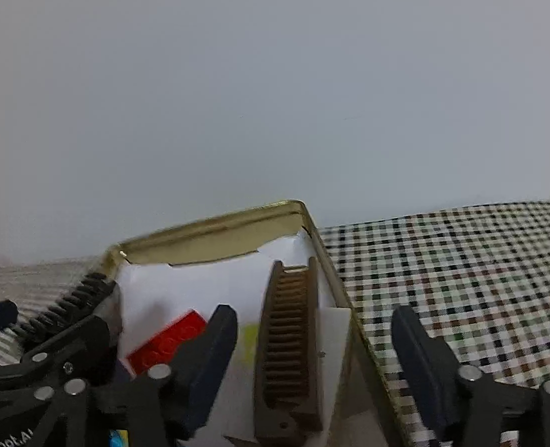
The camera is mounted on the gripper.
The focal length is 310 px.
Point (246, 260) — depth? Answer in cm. 27.5 centimeters
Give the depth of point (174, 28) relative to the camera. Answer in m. 0.230 meters
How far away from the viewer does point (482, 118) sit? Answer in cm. 23.7 centimeters
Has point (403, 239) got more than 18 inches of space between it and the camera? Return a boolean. false
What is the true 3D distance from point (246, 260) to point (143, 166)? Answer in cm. 15.4 centimeters
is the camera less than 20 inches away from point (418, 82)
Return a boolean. true
